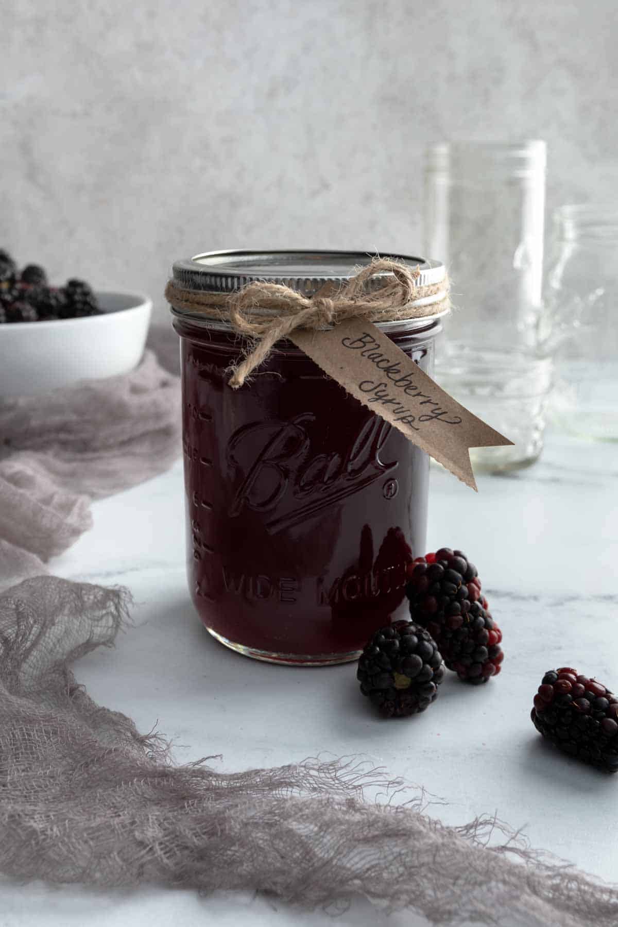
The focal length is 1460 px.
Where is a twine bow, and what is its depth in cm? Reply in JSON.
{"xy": [318, 310], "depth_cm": 44.6}
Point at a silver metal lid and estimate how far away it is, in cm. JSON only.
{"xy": [289, 270], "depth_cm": 48.3}
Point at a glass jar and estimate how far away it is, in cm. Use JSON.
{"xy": [295, 479], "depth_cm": 47.2}
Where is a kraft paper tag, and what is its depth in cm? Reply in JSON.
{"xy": [398, 393], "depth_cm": 45.5}
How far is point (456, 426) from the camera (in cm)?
45.7
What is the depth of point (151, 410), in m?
0.699
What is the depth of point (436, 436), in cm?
45.5
